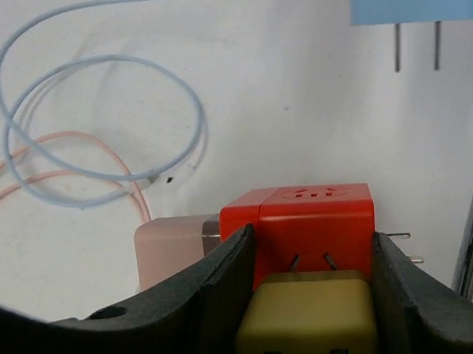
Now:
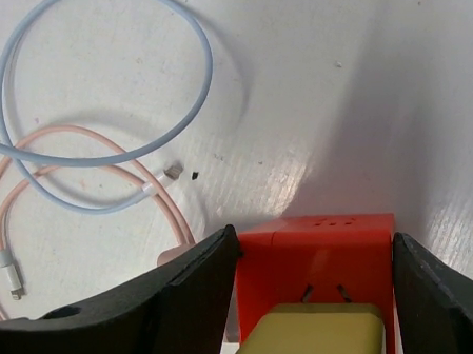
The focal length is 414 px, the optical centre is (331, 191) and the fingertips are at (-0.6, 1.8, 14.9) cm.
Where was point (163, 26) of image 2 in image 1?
[161, 85]
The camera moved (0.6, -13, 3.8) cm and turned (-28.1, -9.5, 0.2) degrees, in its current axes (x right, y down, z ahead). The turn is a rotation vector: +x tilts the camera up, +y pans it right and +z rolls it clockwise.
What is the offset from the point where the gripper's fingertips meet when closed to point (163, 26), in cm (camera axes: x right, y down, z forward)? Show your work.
In image 1: (161, 85)
Lens distortion: small
Without the rotation = (161, 85) rotated by (28.1, 9.5, -0.2) degrees = (200, -170)
Parallax in y = -170 - 26 = -196 px
Pixels from centre = -170 - 191 = -361 px
Depth = (focal length * move down - pixels from centre * move ahead) / parallax = (414 * (-13) - (-361) * 3.8) / (-196) = (-5382 - (-1371.8)) / (-196) = -4010.2 / (-196) = 20.5 cm
Right of the camera = (x - centre x) * depth / focal length = (163 - 331) * 20.5 / 414 = -8.3 cm
Down from the camera = (y - centre y) * depth / focal length = (26 - 191) * 20.5 / 414 = -8.2 cm
Offset = (right, down, depth) - fingertips = (-8.3, -8.2, 20.5) - (-0.6, 1.8, 14.9) = (-7.7, -10.0, 5.6) cm
Between the fingers? no
